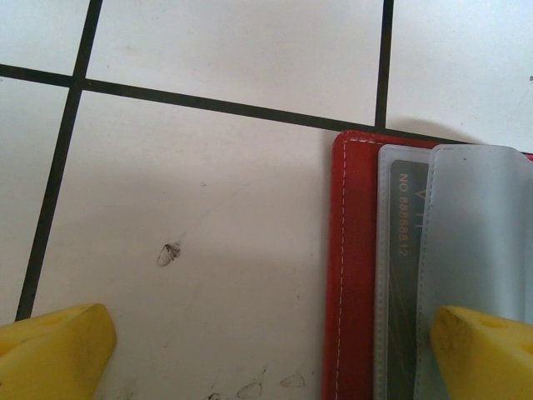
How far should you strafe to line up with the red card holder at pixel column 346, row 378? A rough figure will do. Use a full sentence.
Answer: Taken left-right from the claw, the red card holder at pixel column 346, row 378 is located 2 cm to the right.
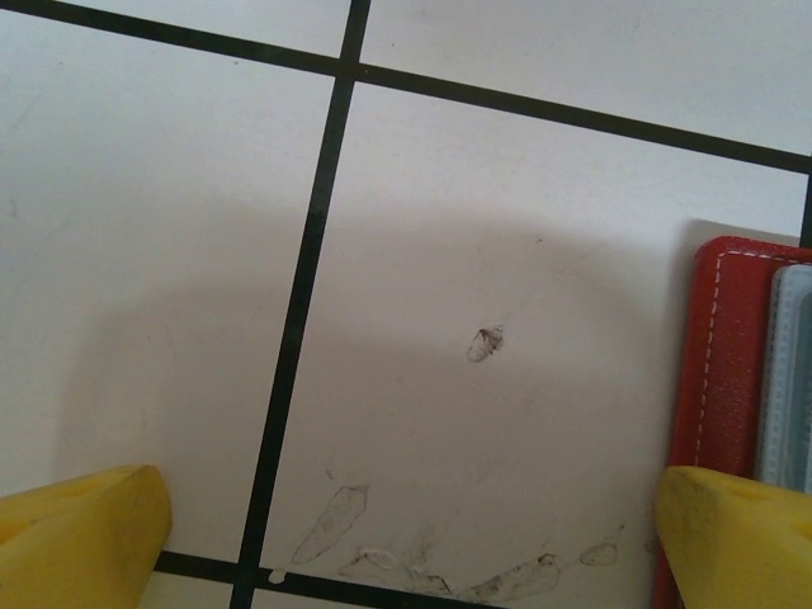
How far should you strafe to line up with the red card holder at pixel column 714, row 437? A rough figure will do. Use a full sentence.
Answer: Taken left-right from the claw, the red card holder at pixel column 714, row 437 is located 6 cm to the right.
